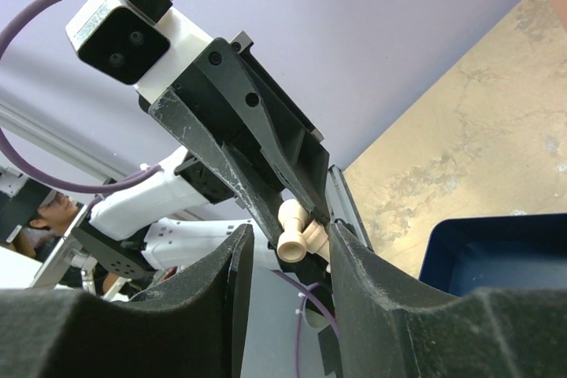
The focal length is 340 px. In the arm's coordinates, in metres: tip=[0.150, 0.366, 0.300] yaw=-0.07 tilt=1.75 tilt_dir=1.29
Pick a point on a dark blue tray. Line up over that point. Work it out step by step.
Dark blue tray: pixel (554, 251)
Spot straight below the gripper: (297, 233)
Gap right in the picture ≈ 0.065 m
Gap up in the picture ≈ 0.119 m, after correcting for the viewing angle (in raw pixels, the point is below the landing spot)
Picture right, in the arm's axes = (cos(yaw), sin(yaw)) = (cos(-0.07), sin(-0.07)) = (0.998, -0.070)
Picture up, in the arm's axes = (-sin(yaw), cos(yaw)) = (0.070, 0.998)
Move = gap right × picture right + gap up × picture up = 0.065 × (0.998, -0.070) + 0.119 × (0.070, 0.998) = (0.073, 0.114) m
New position = tip + move = (0.150, 0.366) + (0.073, 0.114) = (0.223, 0.480) m
Length of the move = √(0.073² + 0.114²) = 0.135 m
Lined up already (within 0.02 m)? 0.135 ≥ 0.02, so no
